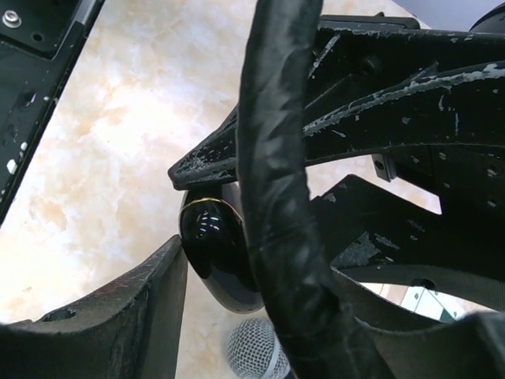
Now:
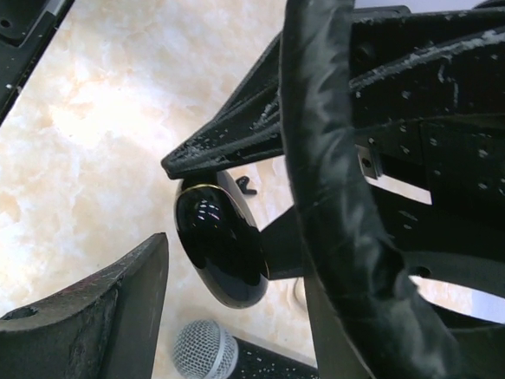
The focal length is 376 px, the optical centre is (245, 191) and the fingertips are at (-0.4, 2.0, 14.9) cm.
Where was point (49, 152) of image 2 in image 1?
[89, 159]
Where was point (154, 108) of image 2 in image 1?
[187, 106]
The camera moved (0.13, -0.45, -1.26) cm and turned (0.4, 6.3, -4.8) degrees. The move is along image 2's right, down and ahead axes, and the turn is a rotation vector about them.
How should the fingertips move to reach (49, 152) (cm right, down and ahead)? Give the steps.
Same point in image 1: (89, 159)
Lens distortion: small
Without the rotation = (89, 159) rotated by (-0.4, -6.3, 4.8) degrees = (42, 145)
Shift in x = 42 − 49 = -7 px, too small to triangulate
Estimated depth ≈ 30.4 cm
Right of the camera ≈ -16.0 cm
Down from the camera ≈ -3.2 cm
Offset = (right, down, depth) − fingertips = (-16.0, -3.2, 30.4) − (-0.4, 2.0, 14.9) = (-15.6, -5.2, 15.5) cm
Would closing now pinch that exact spot? no
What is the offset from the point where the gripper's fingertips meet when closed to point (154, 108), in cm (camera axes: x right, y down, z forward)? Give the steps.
Same point in image 1: (187, 106)
Lens distortion: small
Without the rotation = (187, 106) rotated by (-0.4, -6.3, 4.8) degrees = (151, 100)
Shift in y = 100 − 108 = -8 px, too small to triangulate
Estimated depth ≈ 36.8 cm
Right of the camera = (x − centre x) × depth ÷ focal length = (154 − 245) × 36.8 ÷ 376 = -8.9 cm
Down from the camera = (y − centre y) × depth ÷ focal length = (108 − 191) × 36.8 ÷ 376 = -8.1 cm
Offset = (right, down, depth) − fingertips = (-8.9, -8.1, 36.8) − (-0.4, 2.0, 14.9) = (-8.5, -10.1, 21.9) cm
Would closing now pinch that exact spot? no
